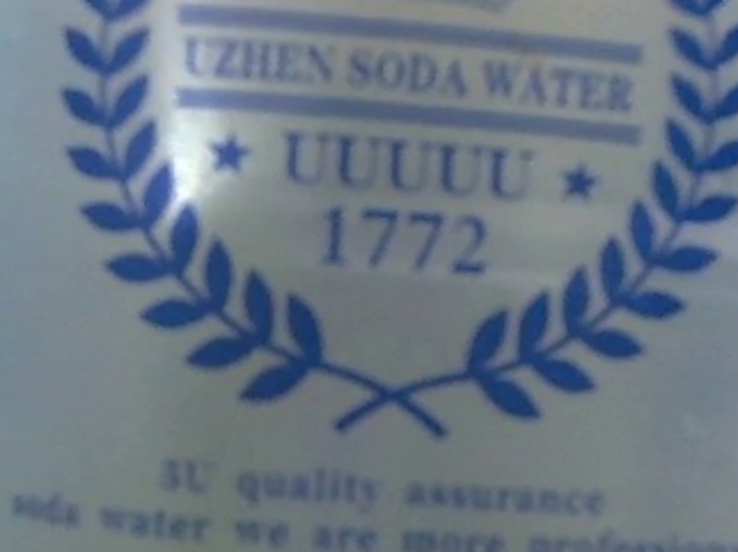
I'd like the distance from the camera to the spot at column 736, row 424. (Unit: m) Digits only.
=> 0.058
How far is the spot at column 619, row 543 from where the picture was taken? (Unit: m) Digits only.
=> 0.056
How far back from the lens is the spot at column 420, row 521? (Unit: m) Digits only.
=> 0.055
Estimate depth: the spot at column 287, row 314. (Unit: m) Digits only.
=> 0.056
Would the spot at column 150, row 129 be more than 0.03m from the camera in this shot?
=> Yep
